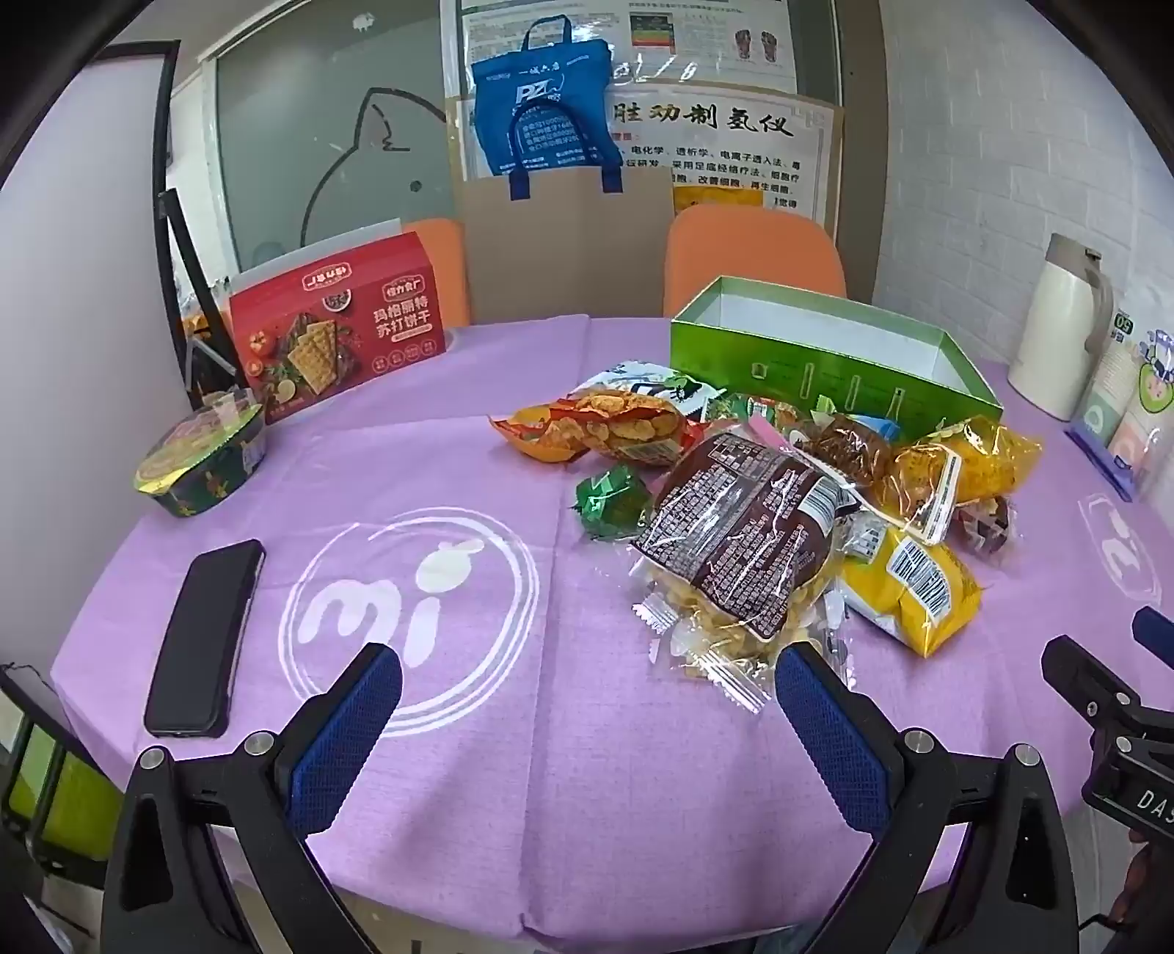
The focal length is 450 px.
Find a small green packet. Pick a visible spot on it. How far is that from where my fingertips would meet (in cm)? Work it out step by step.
Where the fingertips would meet: pixel (588, 633), depth ≈ 13.1 cm
Small green packet: pixel (613, 500), depth ≈ 22.4 cm
Ahead = object depth - fingertip depth = 22.4 - 13.1 = 9.3 cm
Right of the fingertips ≈ 1.2 cm
Down from the fingertips ≈ -4.2 cm
Distance = √(ahead² + right² + down²) = √(9.3² + 1.2² + (-4.2)²) = 10.3 cm
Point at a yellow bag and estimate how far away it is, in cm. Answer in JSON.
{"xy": [918, 588], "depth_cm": 16.6}
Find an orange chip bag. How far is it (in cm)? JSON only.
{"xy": [610, 430], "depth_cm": 24.9}
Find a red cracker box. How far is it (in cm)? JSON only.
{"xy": [338, 323], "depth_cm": 38.9}
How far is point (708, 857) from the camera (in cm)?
12.3
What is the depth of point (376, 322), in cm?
41.2
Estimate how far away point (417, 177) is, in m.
0.88
